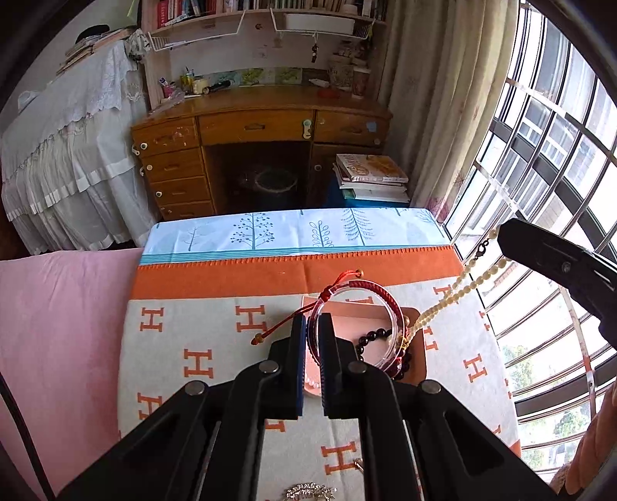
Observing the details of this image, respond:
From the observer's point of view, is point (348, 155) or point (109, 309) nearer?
point (109, 309)

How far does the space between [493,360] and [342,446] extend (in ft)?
1.010

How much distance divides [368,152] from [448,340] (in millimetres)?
925

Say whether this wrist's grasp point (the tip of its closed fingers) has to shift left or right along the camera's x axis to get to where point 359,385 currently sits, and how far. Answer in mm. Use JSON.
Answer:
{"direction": "right", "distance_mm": 18}

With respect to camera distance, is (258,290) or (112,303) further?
(112,303)

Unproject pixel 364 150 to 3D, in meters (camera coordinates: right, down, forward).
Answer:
(0.264, -0.510, 0.985)

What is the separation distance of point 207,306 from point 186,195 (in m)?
0.962

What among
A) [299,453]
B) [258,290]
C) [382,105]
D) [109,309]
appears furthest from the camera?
[382,105]

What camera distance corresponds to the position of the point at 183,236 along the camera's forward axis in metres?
0.435

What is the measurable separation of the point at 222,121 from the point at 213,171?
12.29 inches

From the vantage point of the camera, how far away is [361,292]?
38.2 cm

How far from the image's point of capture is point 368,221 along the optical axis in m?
0.490

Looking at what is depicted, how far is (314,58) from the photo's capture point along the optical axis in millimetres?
789

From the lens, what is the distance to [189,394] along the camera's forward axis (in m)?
0.063

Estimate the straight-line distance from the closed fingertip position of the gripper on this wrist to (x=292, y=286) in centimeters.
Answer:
25.3

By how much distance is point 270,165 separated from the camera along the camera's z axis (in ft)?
4.306

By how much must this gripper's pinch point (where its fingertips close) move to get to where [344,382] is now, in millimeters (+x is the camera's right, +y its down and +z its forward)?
(13, 7, -57)

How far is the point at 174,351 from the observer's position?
0.977 ft

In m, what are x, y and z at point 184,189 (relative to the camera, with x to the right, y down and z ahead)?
(-0.620, -0.367, 1.048)

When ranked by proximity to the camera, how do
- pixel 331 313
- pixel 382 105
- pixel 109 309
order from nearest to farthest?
1. pixel 331 313
2. pixel 109 309
3. pixel 382 105

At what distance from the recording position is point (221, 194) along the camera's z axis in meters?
1.223

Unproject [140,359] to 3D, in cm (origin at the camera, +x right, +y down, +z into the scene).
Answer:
(-26.0, 15.4, 28.0)

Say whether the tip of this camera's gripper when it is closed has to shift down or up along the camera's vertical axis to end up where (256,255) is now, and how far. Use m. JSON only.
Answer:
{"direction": "up", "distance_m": 0.045}

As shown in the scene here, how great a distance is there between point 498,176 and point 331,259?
0.731 m

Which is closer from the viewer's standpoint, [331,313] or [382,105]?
[331,313]

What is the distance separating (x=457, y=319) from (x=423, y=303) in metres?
0.077

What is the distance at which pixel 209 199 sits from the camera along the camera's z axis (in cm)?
113.0
